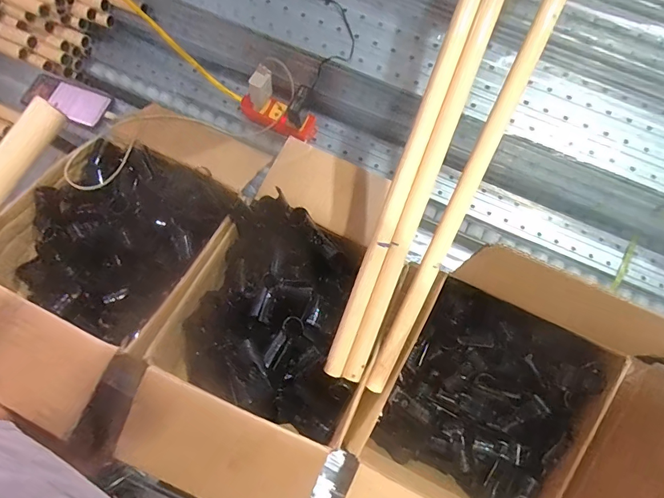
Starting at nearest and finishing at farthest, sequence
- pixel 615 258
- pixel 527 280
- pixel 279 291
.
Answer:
pixel 527 280
pixel 279 291
pixel 615 258

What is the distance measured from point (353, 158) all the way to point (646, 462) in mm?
667

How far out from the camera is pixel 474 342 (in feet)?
2.115

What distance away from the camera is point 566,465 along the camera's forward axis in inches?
23.23

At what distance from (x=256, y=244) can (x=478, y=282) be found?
0.338 meters

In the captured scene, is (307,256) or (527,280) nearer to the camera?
(527,280)

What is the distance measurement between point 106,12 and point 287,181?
0.563 metres

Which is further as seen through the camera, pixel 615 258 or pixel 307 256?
pixel 615 258

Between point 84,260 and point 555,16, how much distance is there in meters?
0.767

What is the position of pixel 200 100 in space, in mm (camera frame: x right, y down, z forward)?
(-289, -326, 919)

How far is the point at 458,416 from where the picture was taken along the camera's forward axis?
0.661 metres

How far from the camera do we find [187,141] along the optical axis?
29.35 inches

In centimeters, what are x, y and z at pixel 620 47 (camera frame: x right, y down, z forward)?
(46.5, -32.4, 67.3)

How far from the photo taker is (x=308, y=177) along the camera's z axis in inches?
28.34

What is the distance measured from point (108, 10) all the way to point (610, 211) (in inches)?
42.76

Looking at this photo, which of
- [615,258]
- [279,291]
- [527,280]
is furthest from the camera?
[615,258]

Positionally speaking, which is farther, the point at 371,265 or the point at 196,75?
the point at 196,75

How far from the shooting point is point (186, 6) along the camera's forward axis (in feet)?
2.626

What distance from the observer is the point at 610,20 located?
0.651 m

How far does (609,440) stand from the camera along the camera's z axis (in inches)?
23.31

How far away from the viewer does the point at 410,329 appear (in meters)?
0.597

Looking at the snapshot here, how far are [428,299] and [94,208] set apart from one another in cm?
54.4

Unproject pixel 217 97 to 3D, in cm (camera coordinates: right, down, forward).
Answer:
(-24.7, -32.7, 90.4)
